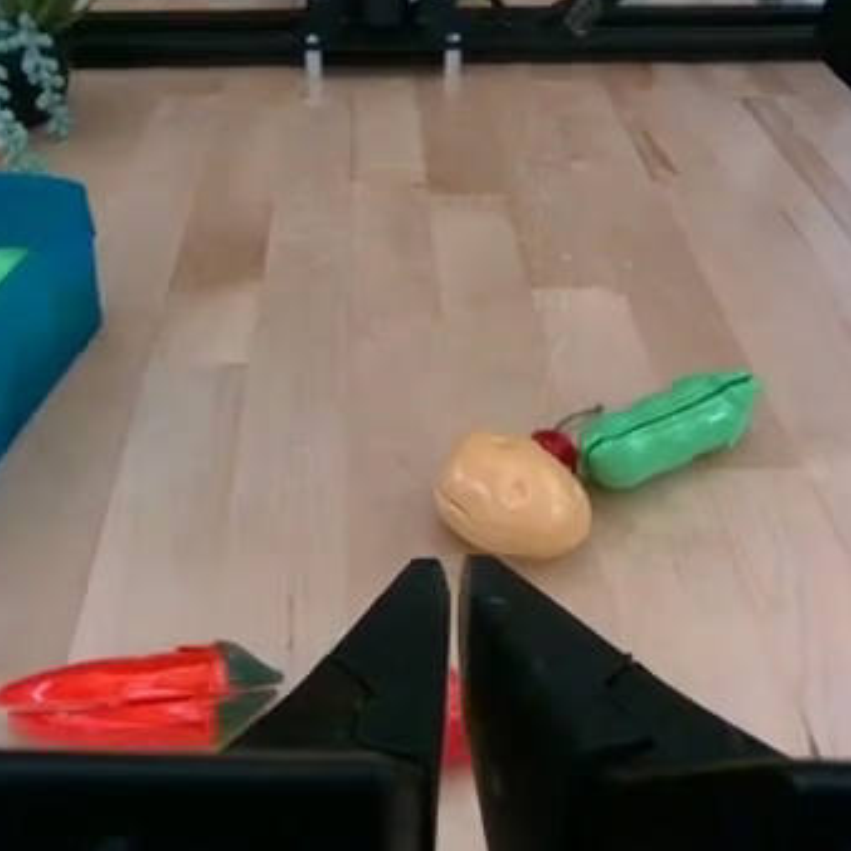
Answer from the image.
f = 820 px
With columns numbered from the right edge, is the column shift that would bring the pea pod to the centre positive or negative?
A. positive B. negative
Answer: A
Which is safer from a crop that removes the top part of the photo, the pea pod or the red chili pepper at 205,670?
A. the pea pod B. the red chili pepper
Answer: B
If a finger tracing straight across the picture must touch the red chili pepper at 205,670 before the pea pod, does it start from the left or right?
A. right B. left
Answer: B
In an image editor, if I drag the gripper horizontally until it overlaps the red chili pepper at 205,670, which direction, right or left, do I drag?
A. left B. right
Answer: A
